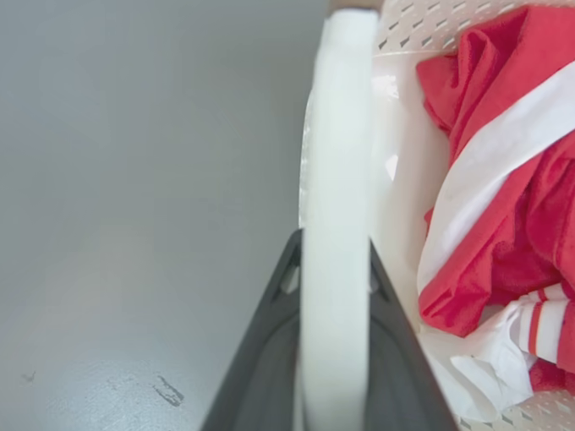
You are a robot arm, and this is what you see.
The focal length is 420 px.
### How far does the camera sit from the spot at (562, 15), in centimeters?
15.6

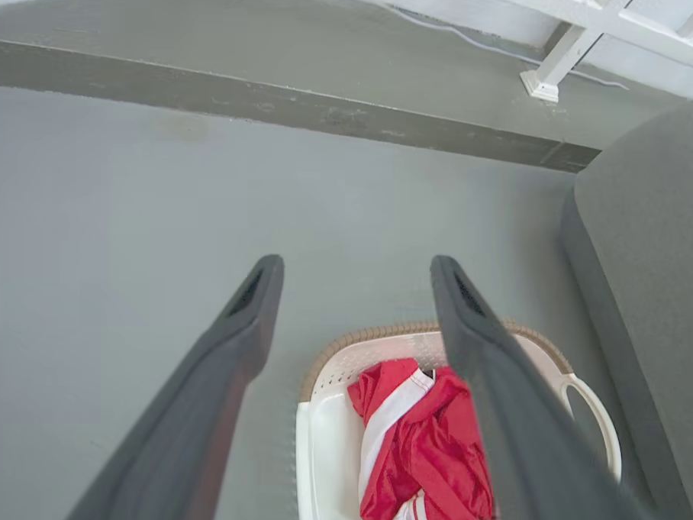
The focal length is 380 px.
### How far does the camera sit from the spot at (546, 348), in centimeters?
38.6

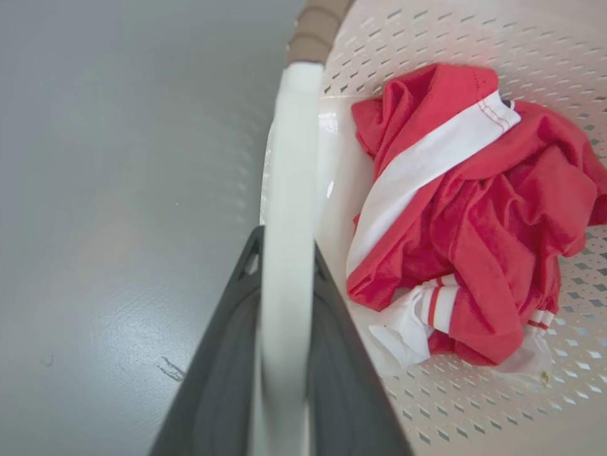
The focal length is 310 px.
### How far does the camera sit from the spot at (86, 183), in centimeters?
18.2

